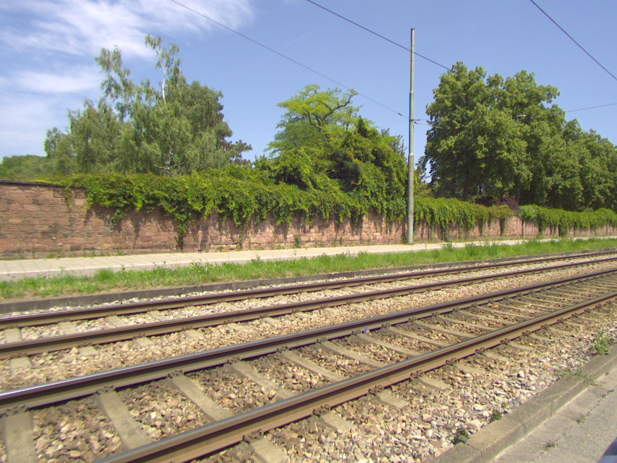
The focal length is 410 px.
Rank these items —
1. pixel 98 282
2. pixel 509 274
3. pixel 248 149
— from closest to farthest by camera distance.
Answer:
pixel 98 282, pixel 509 274, pixel 248 149

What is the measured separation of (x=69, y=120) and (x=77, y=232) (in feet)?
99.7

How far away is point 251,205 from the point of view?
15.6 metres

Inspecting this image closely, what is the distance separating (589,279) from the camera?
11.6 m

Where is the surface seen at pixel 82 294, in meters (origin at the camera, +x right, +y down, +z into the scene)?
(-3.94, 1.05, 7.17)

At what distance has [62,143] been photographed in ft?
168

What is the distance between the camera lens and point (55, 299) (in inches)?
269

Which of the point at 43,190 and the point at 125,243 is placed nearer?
the point at 43,190

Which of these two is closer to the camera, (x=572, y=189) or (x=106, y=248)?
(x=106, y=248)

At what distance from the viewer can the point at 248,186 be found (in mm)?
15826

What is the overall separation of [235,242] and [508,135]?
26739mm

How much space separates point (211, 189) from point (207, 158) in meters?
16.1

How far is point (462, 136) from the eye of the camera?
3528cm

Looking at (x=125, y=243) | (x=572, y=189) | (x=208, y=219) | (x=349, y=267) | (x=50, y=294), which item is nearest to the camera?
(x=50, y=294)

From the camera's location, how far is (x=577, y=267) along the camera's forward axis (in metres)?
14.8

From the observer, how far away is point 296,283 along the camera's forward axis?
9823mm

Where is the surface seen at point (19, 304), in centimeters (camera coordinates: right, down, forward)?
(-456, 111, 652)

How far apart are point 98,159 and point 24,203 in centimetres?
2872

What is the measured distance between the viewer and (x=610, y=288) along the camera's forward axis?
10.1 meters

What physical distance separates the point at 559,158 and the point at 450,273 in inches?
1529

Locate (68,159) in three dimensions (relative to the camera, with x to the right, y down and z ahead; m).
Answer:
(-29.99, -8.70, 51.32)

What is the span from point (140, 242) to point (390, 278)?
8.13 m

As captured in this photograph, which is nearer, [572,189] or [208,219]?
[208,219]
